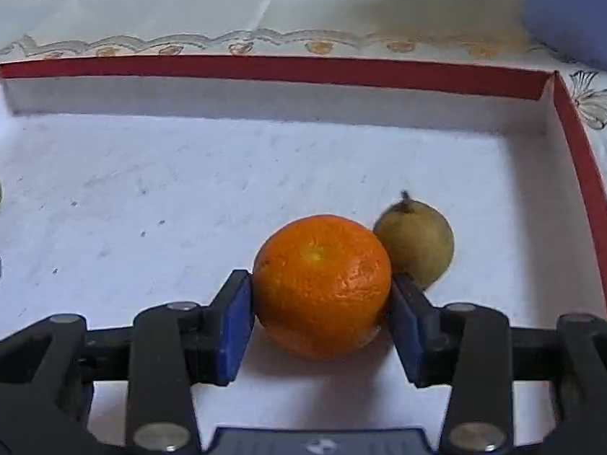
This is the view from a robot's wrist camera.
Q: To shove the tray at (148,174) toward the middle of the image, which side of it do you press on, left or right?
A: left
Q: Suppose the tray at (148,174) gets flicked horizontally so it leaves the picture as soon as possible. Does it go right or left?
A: left
